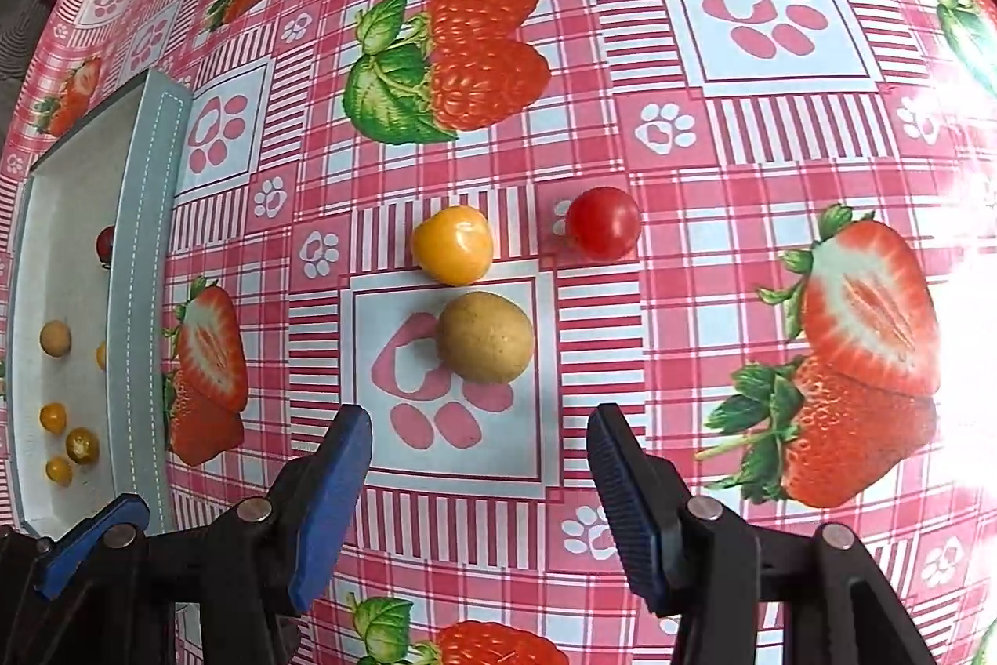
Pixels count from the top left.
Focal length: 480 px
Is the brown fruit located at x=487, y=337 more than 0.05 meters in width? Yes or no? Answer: No
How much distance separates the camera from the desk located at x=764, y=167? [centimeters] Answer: Approximately 12.5 centimeters
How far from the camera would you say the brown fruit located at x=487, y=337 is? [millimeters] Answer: Approximately 132 millimeters
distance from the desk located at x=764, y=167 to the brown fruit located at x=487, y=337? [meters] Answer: Approximately 0.099 meters
